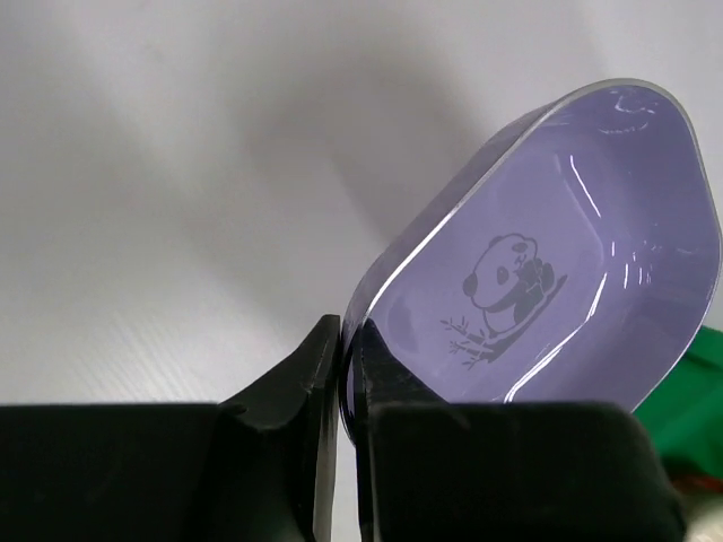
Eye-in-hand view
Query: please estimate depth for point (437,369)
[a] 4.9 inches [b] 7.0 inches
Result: [b] 7.0 inches
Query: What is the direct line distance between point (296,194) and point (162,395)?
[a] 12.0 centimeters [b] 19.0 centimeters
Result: [a] 12.0 centimeters
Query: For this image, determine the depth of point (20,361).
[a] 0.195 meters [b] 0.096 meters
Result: [a] 0.195 meters
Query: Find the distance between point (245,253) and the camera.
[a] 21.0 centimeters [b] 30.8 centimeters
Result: [a] 21.0 centimeters
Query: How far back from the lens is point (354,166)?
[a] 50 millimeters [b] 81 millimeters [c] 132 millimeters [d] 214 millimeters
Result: [d] 214 millimeters
